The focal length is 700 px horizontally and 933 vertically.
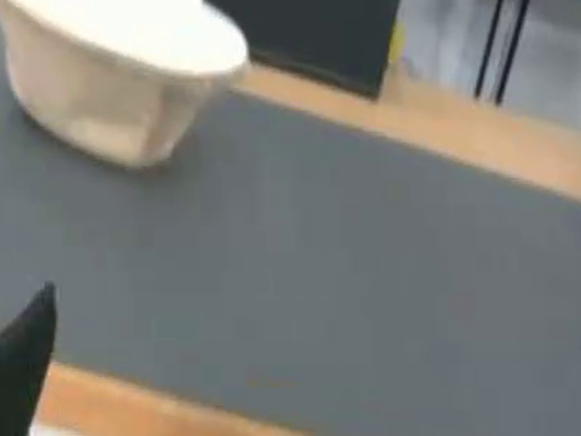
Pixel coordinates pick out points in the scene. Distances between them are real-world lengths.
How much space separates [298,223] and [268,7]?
32.1 cm

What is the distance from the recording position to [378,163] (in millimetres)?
582

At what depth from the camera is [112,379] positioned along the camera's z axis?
285 mm

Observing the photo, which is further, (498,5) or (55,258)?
(498,5)

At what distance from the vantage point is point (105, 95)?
40.9cm

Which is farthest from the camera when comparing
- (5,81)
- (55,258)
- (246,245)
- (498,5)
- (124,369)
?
(498,5)

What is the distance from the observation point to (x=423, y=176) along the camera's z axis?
583 millimetres

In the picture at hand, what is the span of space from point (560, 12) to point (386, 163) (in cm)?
264.0

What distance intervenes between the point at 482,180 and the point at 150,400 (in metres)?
0.409

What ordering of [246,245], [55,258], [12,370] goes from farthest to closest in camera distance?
[246,245] → [55,258] → [12,370]

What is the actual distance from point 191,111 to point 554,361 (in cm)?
23.8

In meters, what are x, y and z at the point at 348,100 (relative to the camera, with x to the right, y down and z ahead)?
(0.057, -0.086, 0.720)

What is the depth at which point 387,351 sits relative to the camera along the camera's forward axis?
14.07 inches

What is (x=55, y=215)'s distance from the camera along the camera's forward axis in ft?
1.236

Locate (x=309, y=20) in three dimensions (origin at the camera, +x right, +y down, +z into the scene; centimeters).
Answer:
(1.9, -14.6, 72.9)

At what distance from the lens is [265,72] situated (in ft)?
2.365

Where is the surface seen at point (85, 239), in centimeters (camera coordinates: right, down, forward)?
(-10.7, 0.9, 36.4)

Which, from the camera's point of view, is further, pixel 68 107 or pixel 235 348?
pixel 68 107

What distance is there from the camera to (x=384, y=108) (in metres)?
0.735

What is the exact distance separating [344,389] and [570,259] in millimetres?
272

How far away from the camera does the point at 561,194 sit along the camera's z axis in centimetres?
64.8

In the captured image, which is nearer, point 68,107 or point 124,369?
point 124,369

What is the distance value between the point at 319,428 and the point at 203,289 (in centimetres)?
9.3
